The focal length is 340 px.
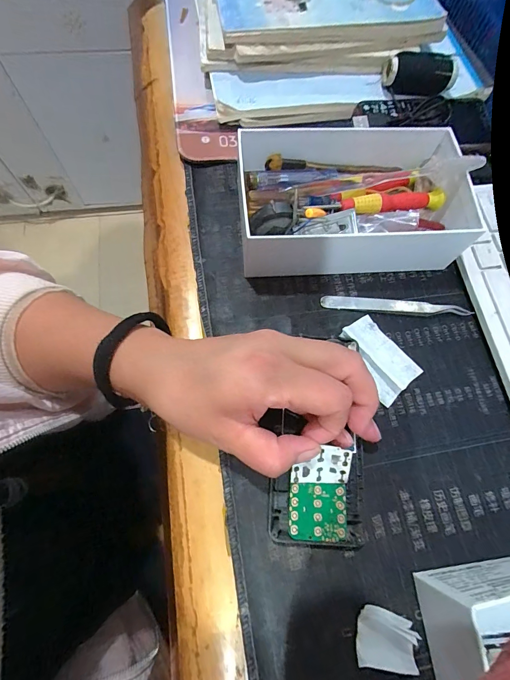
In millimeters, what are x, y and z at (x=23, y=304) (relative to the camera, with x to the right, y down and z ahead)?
(-163, -25, 240)

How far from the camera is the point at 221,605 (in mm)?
203

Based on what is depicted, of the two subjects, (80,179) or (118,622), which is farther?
(80,179)

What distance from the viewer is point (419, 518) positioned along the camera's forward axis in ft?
0.728

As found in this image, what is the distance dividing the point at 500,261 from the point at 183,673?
35.9cm

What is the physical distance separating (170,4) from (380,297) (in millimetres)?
393

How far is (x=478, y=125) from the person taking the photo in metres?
0.308

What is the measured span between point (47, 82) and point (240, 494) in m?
1.025

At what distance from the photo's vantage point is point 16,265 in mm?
274

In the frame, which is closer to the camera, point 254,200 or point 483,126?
point 254,200

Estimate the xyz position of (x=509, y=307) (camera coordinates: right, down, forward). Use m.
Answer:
(0.196, -0.025, 0.261)

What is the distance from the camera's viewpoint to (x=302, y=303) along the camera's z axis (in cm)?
26.7

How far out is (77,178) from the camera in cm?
102.5

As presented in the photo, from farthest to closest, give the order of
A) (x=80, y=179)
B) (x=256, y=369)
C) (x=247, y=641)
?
(x=80, y=179) > (x=247, y=641) > (x=256, y=369)

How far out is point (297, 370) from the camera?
175 millimetres

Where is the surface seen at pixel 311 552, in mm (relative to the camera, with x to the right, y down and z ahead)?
(35, 133, 213)

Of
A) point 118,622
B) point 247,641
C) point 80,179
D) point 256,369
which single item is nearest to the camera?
point 256,369

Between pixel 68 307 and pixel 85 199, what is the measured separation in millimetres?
1052

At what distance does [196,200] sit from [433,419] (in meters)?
0.256

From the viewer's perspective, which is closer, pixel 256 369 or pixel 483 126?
pixel 256 369

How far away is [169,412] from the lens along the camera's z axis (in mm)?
190

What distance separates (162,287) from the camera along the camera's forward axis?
27.3cm

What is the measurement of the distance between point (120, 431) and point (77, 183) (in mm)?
945
